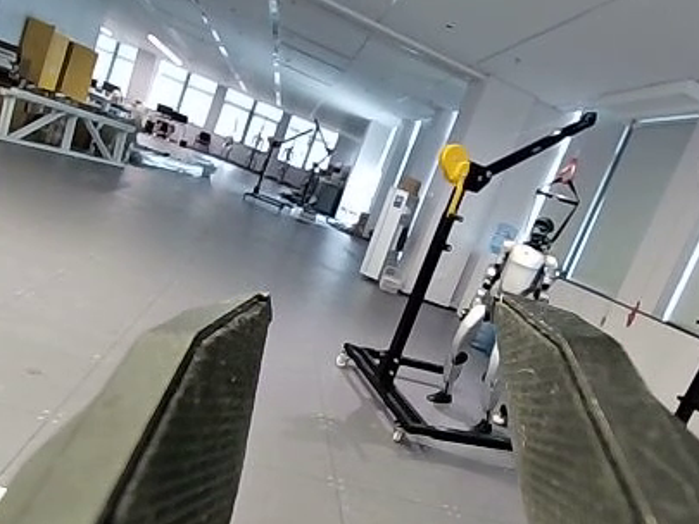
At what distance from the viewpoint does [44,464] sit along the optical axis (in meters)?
0.06

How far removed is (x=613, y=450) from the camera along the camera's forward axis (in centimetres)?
5.7

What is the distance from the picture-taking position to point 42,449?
62 millimetres

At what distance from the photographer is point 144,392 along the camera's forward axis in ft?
0.22

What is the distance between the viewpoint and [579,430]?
0.06m
